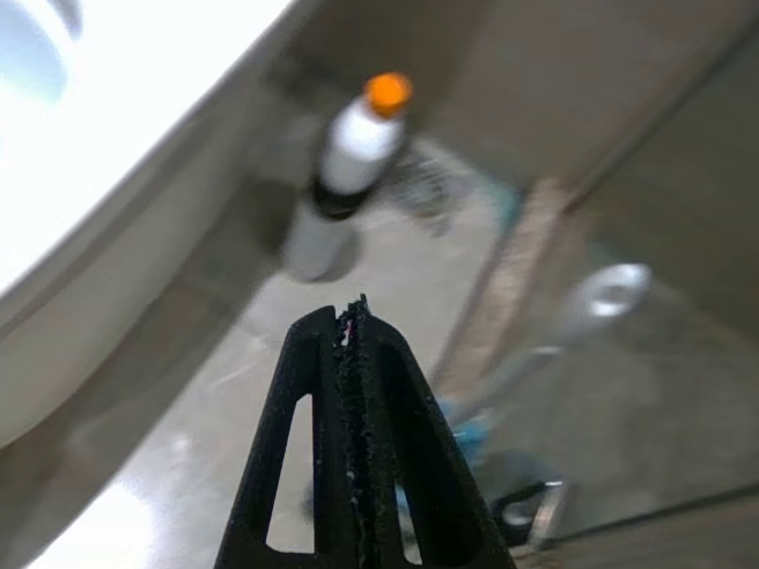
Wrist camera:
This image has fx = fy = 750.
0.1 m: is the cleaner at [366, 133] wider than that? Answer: no
